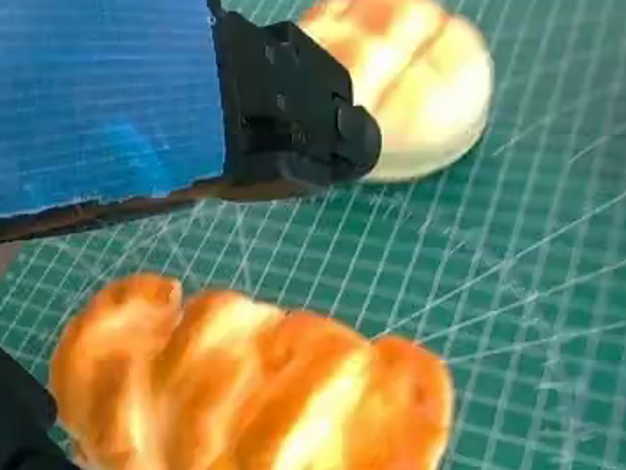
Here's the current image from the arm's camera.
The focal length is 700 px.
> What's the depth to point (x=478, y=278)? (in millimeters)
The depth is 230 mm.
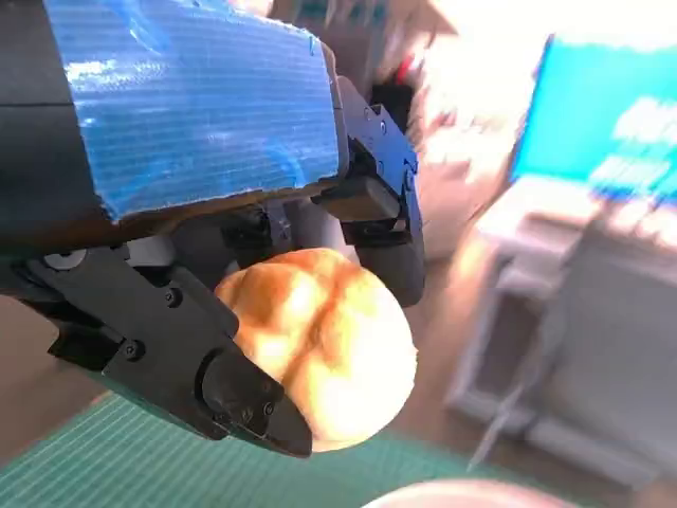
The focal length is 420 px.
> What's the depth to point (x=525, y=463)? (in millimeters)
The depth is 1321 mm.
